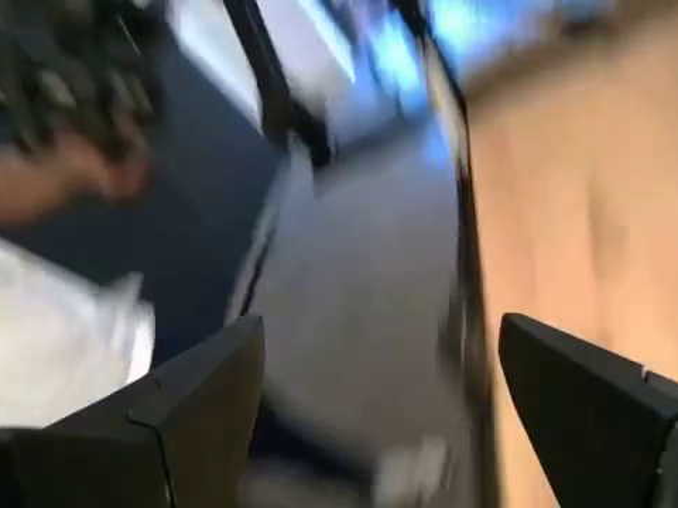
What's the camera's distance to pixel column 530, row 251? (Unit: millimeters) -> approximately 479 millimeters
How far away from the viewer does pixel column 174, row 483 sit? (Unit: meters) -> approximately 0.062 meters
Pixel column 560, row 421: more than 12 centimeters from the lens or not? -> no
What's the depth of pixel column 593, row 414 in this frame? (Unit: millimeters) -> approximately 71 millimeters
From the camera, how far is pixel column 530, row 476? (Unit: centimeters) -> approximately 33.5 centimeters
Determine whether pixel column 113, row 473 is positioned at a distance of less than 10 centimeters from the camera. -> yes
